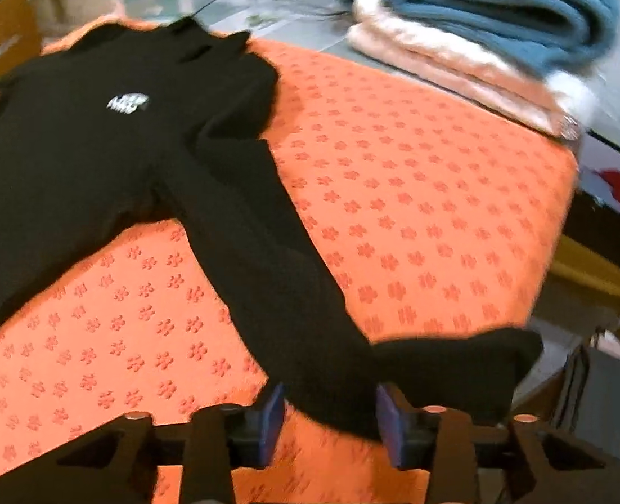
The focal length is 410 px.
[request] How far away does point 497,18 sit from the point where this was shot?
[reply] 32.4cm
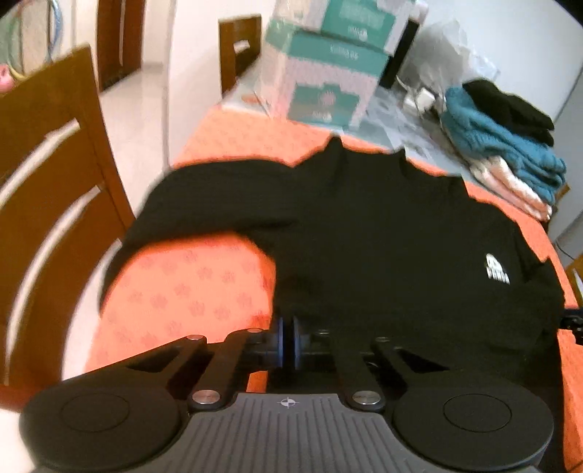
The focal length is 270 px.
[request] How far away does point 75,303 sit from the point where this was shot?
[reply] 32.7cm
